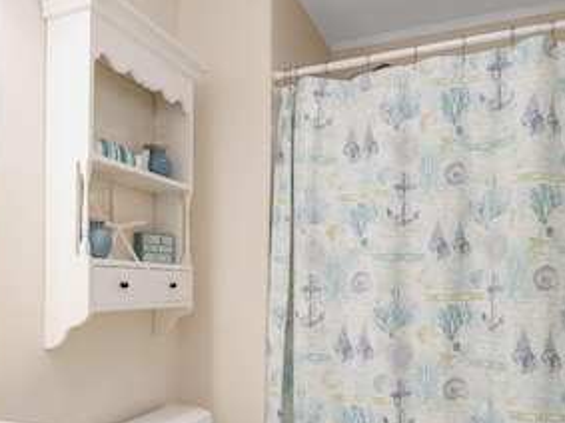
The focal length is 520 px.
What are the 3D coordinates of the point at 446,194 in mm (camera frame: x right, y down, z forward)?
(507, -40, 1727)

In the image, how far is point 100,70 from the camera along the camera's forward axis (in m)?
1.63

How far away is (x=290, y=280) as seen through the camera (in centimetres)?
183

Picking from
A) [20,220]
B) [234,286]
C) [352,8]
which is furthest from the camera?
[352,8]

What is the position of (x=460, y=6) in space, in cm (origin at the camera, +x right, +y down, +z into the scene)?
(76, -87, 252)

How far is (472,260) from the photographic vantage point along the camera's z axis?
5.50ft

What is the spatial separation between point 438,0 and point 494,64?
86 cm

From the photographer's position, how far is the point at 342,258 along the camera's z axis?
1.79 metres

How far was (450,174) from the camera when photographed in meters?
1.73

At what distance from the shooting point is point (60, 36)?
4.58 feet

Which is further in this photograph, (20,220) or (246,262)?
(246,262)

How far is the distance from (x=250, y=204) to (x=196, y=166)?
0.90 ft

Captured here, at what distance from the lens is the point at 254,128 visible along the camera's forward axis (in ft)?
6.39

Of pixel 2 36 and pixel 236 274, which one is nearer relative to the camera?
pixel 2 36

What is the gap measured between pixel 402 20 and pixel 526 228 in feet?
4.58

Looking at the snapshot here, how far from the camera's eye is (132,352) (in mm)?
1664

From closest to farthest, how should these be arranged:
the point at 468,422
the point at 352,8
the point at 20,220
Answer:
the point at 20,220 < the point at 468,422 < the point at 352,8

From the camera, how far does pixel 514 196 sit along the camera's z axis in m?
1.63

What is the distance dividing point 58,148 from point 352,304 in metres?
1.03

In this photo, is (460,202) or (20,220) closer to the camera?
(20,220)

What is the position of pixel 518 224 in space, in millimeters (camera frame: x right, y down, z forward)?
(679, 51, 1608)

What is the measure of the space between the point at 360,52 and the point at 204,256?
148 cm

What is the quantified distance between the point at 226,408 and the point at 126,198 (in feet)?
2.76
